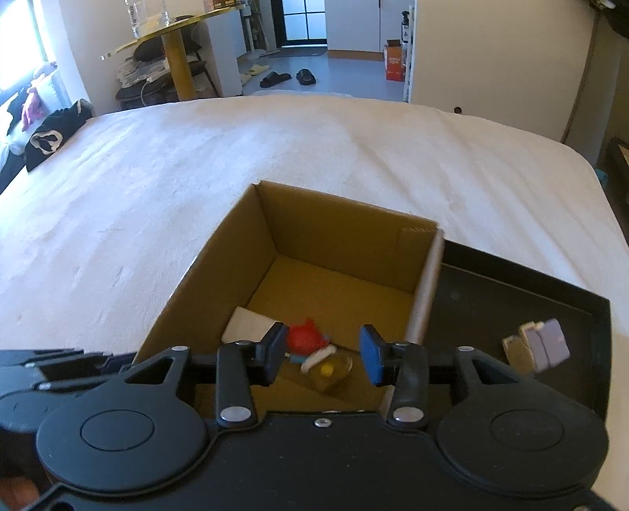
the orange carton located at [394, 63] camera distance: 1.71 meters.
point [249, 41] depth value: 2.44 meters.
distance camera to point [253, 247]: 0.25 meters.
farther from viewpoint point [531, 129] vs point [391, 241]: Point [531, 129].
